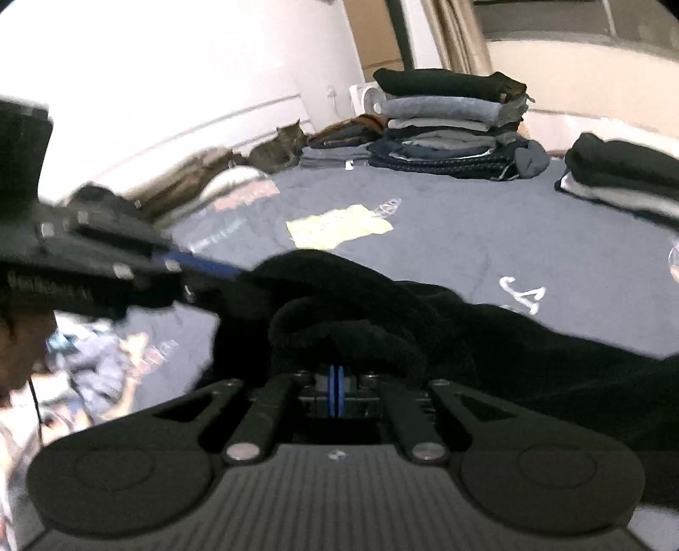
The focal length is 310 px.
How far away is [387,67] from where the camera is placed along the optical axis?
1575 mm

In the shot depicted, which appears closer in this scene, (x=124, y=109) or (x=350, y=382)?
(x=350, y=382)

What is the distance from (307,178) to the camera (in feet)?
3.350

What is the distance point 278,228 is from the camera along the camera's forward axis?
28.15 inches

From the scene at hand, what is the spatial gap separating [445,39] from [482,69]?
0.258 metres

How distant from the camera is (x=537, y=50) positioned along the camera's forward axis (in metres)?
0.990

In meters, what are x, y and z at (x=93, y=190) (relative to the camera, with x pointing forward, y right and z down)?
(0.859, -0.883, -0.344)

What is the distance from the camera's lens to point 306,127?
62.72 inches

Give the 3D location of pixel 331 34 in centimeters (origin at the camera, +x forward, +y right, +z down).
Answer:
(152.4, -2.9, -157.3)

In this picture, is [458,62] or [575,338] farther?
[458,62]

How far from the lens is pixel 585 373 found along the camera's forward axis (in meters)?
0.219

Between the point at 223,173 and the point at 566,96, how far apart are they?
1661 millimetres

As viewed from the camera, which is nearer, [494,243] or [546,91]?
[494,243]

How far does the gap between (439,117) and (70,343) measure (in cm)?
92.9

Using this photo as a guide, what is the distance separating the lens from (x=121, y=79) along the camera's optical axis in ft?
3.044

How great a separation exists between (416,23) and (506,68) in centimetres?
59.0

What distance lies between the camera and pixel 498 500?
0.037m
